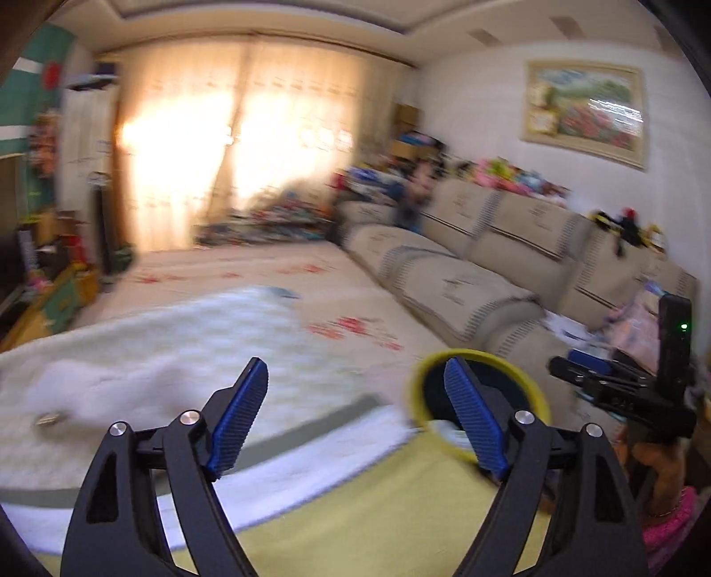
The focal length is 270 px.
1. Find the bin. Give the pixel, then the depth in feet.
(418, 391), 1.2 ft
